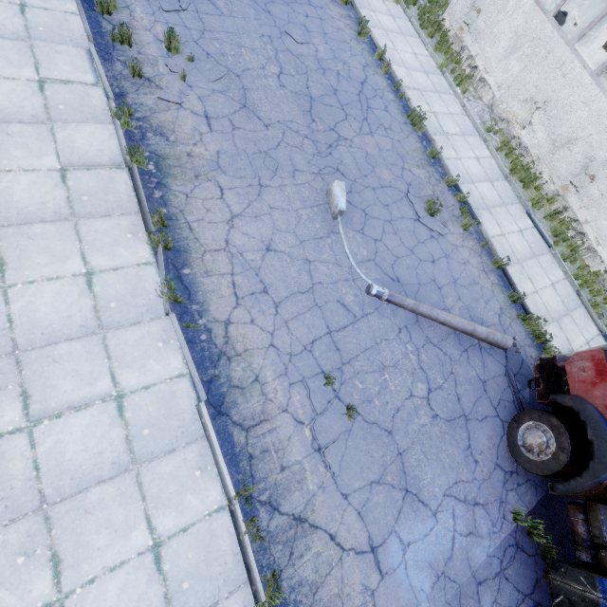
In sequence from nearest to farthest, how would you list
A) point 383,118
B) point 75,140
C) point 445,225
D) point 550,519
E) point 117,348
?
1. point 117,348
2. point 75,140
3. point 550,519
4. point 445,225
5. point 383,118

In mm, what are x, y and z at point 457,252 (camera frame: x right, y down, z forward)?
(4293, -1413, 8453)

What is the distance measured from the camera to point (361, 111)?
9.10 metres

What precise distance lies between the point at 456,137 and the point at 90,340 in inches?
486

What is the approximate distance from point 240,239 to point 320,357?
2787mm

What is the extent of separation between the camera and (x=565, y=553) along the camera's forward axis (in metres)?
6.31

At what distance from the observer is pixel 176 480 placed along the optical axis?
4.29 m

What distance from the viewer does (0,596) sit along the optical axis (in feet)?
11.0

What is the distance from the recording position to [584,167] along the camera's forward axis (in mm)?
10461

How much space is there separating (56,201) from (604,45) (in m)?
30.5

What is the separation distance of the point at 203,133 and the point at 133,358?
195 inches

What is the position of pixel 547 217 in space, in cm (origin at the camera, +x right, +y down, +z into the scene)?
(876, -308, 1089)

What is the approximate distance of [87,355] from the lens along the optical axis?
14.4 ft

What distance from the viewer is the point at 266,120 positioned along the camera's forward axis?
746 centimetres

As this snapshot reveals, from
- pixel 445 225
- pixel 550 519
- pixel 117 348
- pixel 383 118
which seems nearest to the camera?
pixel 117 348

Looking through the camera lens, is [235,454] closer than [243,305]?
Yes

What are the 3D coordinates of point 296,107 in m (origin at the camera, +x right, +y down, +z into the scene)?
(-0.19, -5.19, 8.05)

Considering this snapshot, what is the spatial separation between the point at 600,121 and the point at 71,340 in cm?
1554

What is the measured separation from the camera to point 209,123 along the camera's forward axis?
266 inches

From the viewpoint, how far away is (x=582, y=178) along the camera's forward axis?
34.7 ft

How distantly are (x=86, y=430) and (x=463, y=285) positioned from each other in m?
8.47

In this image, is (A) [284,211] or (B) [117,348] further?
(A) [284,211]

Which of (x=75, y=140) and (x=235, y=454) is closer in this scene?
(x=235, y=454)
